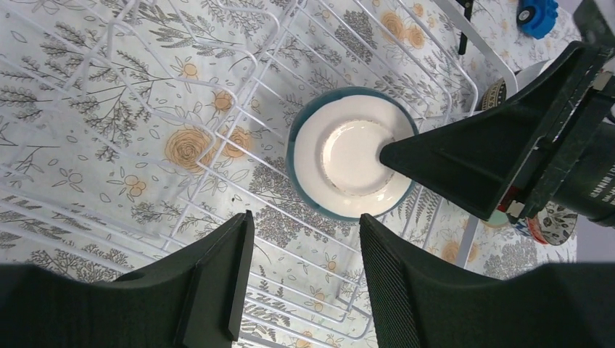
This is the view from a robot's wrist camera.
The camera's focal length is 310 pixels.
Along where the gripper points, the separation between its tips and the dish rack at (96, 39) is 0.155 m.
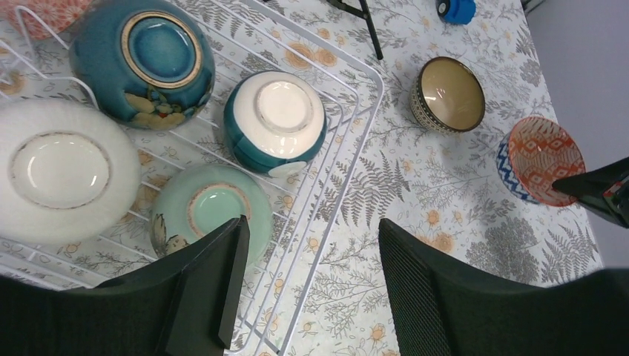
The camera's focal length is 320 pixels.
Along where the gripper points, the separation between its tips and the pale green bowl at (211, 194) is 0.082 m.
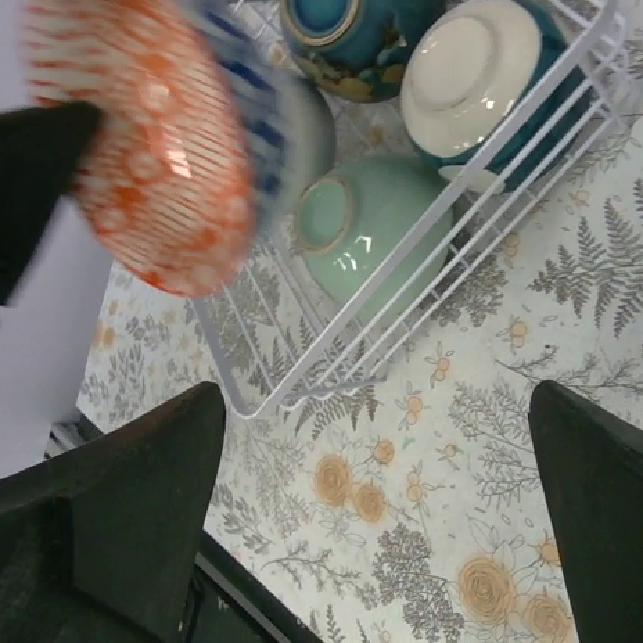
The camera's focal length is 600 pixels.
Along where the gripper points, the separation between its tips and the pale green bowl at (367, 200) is 0.214 m.
